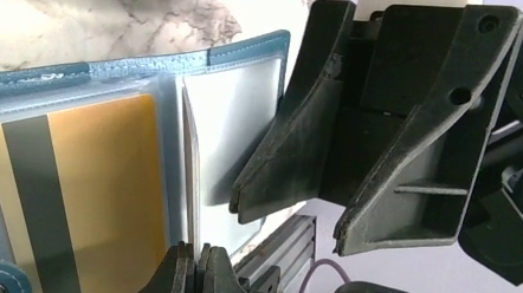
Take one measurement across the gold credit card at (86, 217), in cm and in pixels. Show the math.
Physical span ≈ 5.3 cm
Edge pixels: (9, 233), (163, 202)
Span in the image = √((163 − 9)² + (233 − 202)²) = 157 px
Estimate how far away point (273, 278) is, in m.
0.536
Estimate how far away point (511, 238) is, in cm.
27.9
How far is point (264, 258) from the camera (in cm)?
52.1
